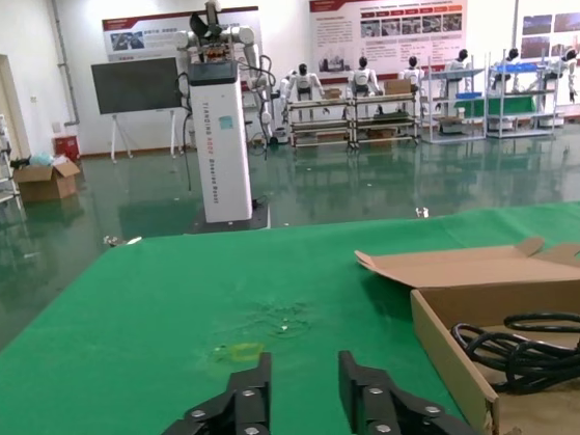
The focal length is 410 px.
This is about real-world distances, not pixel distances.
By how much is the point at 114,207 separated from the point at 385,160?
10.157 feet

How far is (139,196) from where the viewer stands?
439.3 cm

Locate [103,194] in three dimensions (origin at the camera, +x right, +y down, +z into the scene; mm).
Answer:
(-2127, -260, 4549)

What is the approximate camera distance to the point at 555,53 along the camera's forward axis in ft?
20.63

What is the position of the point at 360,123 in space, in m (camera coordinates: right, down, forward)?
(0.992, -1.333, 5.770)

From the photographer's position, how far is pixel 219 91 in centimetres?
260.9

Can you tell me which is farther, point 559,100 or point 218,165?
point 559,100

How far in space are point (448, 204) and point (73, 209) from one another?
364.2cm

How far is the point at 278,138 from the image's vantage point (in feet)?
20.02

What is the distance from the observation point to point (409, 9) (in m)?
6.24

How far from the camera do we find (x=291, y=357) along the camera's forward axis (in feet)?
1.59

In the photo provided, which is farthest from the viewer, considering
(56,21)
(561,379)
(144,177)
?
(56,21)

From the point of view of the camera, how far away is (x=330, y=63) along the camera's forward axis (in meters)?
6.43

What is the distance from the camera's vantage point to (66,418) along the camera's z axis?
41.2cm

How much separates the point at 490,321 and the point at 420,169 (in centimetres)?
410.7

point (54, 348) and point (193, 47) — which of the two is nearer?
point (54, 348)

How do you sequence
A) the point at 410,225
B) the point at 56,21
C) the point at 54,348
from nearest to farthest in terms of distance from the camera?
the point at 54,348 → the point at 410,225 → the point at 56,21

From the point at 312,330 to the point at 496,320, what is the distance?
0.23 meters

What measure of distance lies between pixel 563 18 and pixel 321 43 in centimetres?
364.8

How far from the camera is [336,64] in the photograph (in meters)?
6.44

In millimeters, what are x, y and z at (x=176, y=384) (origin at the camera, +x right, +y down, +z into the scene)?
(-127, 188, 454)

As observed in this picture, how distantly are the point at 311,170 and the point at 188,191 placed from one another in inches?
55.14

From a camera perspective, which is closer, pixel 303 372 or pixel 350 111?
pixel 303 372
